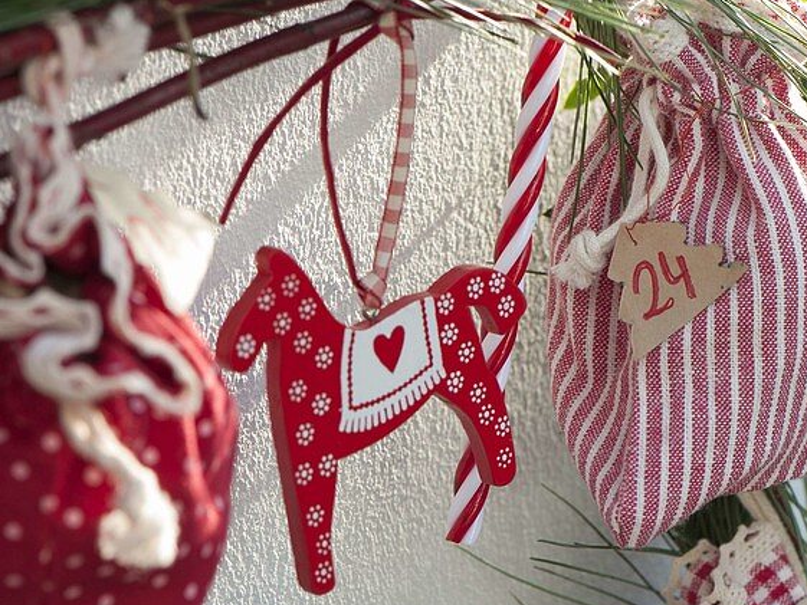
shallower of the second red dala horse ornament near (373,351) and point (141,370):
Point (141,370)
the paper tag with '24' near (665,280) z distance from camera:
73 centimetres
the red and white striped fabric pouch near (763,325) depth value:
73 centimetres
